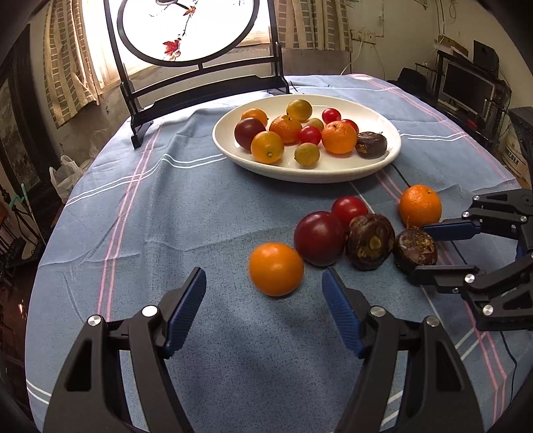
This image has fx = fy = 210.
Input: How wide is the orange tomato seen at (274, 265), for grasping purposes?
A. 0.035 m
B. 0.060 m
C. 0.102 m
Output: A
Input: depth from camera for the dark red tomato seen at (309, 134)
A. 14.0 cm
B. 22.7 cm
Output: B
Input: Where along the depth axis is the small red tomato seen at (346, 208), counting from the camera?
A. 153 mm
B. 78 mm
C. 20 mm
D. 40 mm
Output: A
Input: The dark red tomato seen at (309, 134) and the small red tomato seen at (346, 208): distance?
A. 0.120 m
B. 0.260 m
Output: A
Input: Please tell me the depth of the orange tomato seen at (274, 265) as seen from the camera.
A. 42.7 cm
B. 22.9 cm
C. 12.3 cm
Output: C
